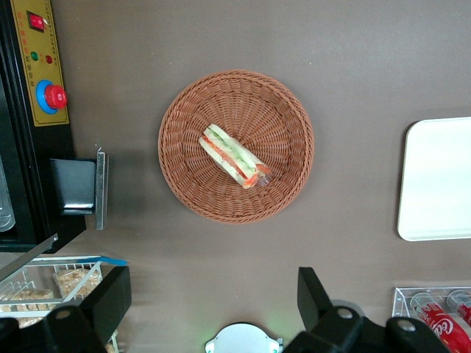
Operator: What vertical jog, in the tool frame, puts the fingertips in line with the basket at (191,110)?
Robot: Up 0.120 meters.
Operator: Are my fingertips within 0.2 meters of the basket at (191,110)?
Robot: Nope.
